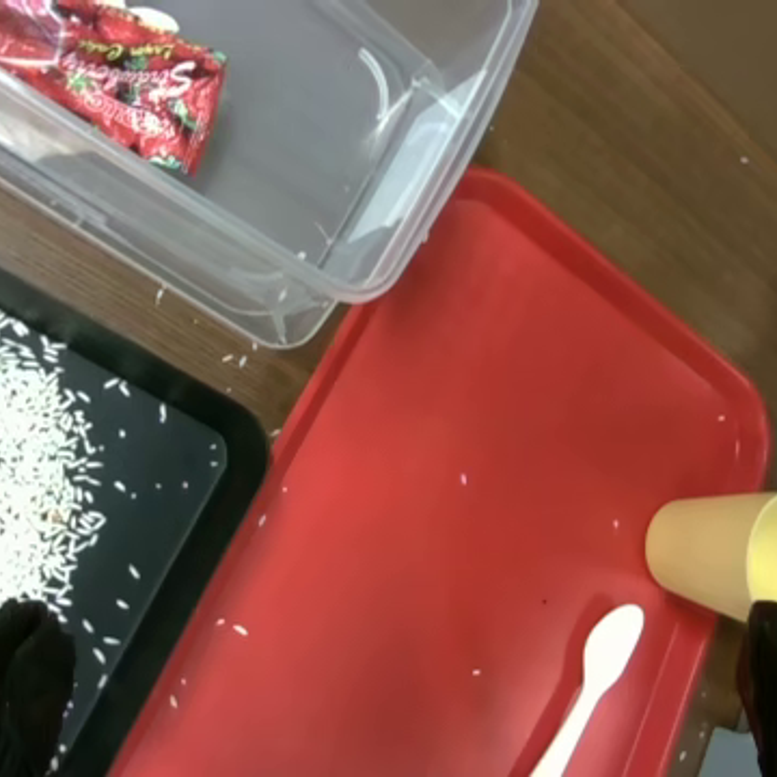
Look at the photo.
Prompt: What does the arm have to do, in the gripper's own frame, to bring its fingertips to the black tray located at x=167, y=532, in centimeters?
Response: left by 10.6, down by 12.3, forward by 18.3

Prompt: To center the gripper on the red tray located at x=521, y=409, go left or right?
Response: right

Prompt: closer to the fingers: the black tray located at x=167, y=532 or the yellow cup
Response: black tray

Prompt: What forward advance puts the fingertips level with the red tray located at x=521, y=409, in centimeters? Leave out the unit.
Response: 28.5

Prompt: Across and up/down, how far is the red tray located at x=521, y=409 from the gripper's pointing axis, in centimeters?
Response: right by 6.7, down by 11.3

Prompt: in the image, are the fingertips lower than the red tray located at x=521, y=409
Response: yes

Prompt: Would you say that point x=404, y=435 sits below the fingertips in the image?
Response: no

